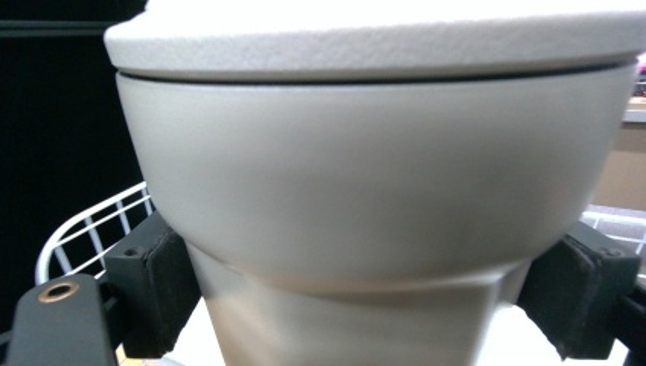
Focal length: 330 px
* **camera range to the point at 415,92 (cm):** 3.8
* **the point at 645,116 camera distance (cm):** 116.9
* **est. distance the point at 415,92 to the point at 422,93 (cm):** 0.1
